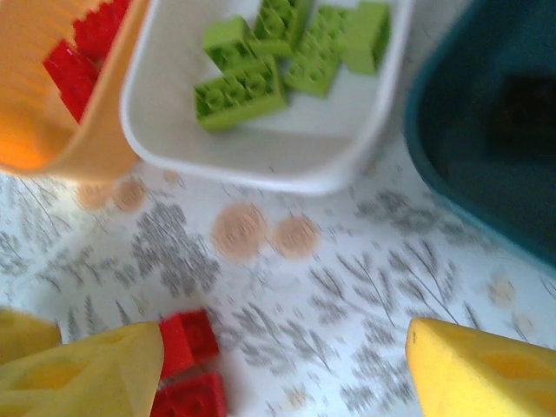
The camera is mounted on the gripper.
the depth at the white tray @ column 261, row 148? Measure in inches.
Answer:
9.6
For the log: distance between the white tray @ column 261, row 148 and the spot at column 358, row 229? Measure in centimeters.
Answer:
9.0
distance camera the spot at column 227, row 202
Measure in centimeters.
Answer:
24.7
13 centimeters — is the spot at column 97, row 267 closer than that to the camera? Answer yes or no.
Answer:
no
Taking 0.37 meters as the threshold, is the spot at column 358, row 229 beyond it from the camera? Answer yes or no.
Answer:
no
